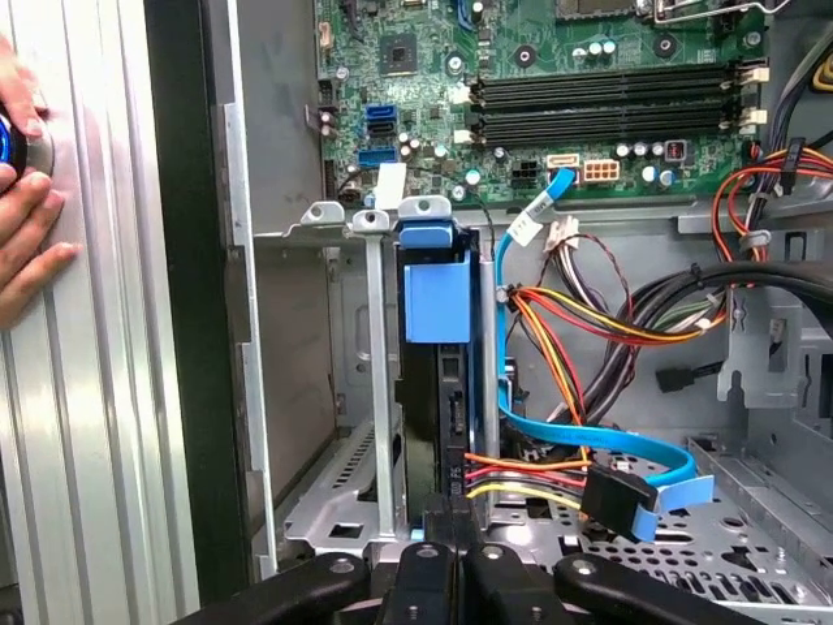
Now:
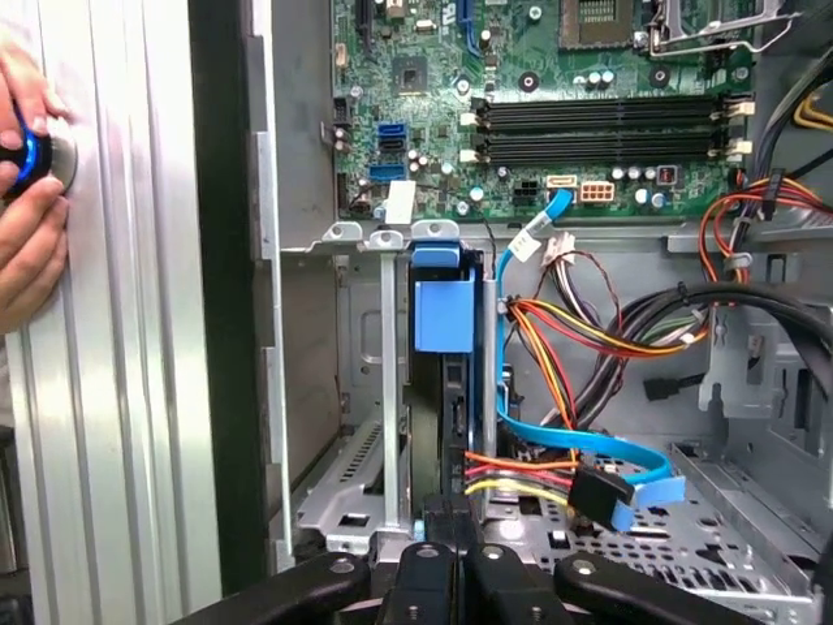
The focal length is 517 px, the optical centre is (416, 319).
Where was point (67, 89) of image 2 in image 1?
[43, 85]
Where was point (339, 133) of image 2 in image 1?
[325, 117]
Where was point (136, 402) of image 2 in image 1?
[123, 409]
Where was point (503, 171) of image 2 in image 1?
[500, 151]
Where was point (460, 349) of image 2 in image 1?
[455, 339]
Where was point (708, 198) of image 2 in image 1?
[721, 174]
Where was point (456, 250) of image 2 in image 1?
[448, 229]
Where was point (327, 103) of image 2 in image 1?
[311, 86]
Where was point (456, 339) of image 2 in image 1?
[450, 327]
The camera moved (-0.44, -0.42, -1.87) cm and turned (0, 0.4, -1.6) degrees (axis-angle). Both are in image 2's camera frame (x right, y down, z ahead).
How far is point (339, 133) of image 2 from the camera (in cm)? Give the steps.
In image 1: (325, 117)
Lens distortion: small
Corrected for the turn = (325, 117) rotated by (0, -0.4, 1.6) degrees = (327, 114)
Disparity in y = 114 - 133 = -19 px
Pixels from centre = 114 - 319 = -205 px
Depth = (focal length × move down - pixels from centre × move ahead) / disparity = (517 × (-0.42) - (-205) × (-1.87)) / (-19) = (-217.14 - 383.35) / (-19) = -600.49 / (-19) = 31.6 cm
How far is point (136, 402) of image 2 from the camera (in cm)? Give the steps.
In image 1: (123, 409)
Lens distortion: small
Corrected for the turn = (123, 409) rotated by (0, -0.4, 1.6) degrees = (116, 401)
Disparity in x = 116 - 136 = -20 px
Pixels from centre = 116 - 416 = -300 px
Depth = (focal length × move right - pixels from centre × move ahead) / disparity = (517 × (-0.44) - (-300) × (-1.87)) / (-20) = (-227.48 - 561) / (-20) = -788.48 / (-20) = 39.4 cm
